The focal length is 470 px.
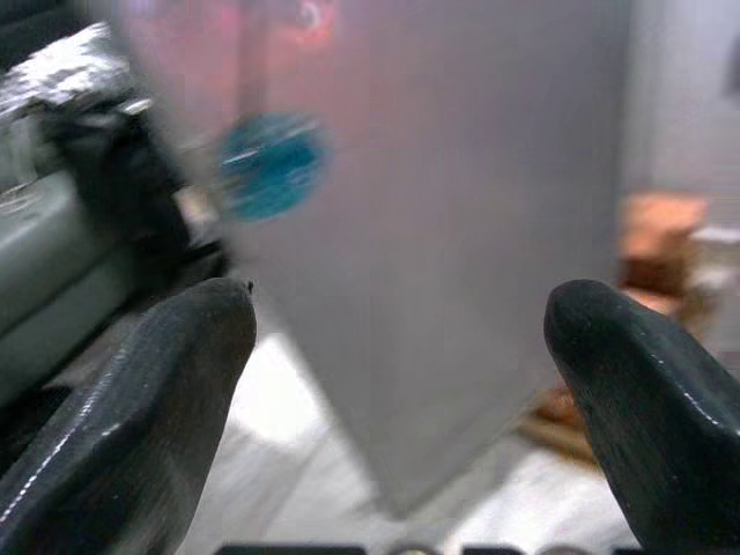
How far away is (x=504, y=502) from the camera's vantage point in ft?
2.652

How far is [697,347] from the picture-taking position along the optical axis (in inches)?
2.68

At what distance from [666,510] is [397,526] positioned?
2.833ft

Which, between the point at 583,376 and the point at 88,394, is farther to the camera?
the point at 583,376

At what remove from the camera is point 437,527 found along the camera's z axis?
2.660 feet

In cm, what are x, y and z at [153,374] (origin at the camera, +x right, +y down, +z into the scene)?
(-3.0, 1.3, 6.3)

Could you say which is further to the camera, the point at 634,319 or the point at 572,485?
the point at 572,485

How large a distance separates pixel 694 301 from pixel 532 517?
48.3cm

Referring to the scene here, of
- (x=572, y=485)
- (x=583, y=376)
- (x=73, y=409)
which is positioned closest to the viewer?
(x=73, y=409)

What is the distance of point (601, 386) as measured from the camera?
80 mm

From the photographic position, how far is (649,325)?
0.072m

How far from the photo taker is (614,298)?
83 millimetres

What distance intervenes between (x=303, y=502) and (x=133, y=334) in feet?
3.025

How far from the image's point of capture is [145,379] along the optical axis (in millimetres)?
62

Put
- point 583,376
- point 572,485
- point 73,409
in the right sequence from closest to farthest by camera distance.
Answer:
point 73,409, point 583,376, point 572,485

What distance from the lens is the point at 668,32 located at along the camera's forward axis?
80.1 cm

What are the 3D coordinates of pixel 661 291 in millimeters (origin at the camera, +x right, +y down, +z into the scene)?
(535, 26, 856)

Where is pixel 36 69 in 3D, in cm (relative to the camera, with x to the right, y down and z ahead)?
(-79.5, -49.1, 108.6)

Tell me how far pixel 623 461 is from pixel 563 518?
0.831 m

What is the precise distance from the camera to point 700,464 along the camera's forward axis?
58 millimetres

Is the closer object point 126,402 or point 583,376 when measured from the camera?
point 126,402

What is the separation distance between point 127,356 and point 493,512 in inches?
34.36
